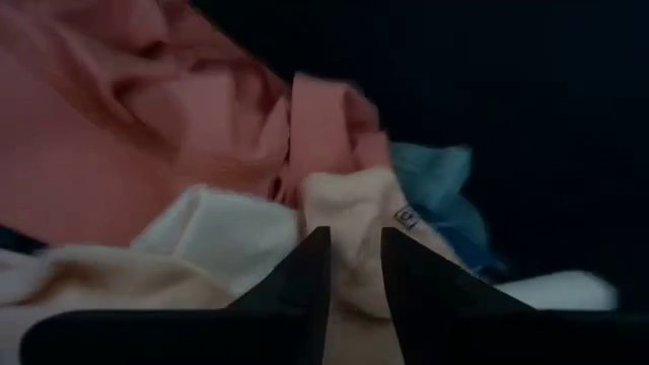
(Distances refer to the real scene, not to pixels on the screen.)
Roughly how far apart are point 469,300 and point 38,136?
134 millimetres

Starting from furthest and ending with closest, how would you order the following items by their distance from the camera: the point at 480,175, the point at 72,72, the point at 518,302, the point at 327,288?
1. the point at 480,175
2. the point at 72,72
3. the point at 327,288
4. the point at 518,302

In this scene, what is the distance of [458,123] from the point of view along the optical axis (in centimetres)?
17.9

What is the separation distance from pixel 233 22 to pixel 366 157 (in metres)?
0.11

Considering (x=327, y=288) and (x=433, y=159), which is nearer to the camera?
(x=327, y=288)

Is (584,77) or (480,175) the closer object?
(584,77)

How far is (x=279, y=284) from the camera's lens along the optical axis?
0.07 m

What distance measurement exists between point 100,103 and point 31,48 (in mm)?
24

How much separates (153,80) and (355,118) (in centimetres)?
8.9

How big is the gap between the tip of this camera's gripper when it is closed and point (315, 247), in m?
0.03

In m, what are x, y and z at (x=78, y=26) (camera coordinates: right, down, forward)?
(-0.092, -0.059, 0.120)

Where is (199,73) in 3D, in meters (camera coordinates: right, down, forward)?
(-0.052, -0.046, 0.132)

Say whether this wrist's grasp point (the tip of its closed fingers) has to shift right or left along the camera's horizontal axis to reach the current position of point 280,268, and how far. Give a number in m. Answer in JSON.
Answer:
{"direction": "left", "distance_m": 0.021}

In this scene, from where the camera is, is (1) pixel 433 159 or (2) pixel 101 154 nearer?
(2) pixel 101 154

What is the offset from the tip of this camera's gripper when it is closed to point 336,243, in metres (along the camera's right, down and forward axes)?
(-0.007, 0.001, 0.003)

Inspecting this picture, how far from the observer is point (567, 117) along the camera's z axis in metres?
0.15

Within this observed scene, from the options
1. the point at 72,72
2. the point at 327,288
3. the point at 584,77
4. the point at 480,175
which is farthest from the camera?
the point at 480,175

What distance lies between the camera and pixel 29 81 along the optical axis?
10.6 centimetres

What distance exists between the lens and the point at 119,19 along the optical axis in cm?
12.9

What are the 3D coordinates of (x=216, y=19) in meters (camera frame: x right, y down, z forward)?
(-0.064, -0.095, 0.187)

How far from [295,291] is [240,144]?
74 mm

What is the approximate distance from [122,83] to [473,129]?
0.17 meters

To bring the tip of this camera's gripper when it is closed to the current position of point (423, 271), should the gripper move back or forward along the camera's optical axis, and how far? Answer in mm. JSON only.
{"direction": "back", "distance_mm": 35}

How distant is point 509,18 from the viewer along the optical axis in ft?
0.47

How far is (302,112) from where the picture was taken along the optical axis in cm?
13.8

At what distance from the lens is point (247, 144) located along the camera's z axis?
12.3 cm

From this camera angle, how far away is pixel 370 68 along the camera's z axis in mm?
180
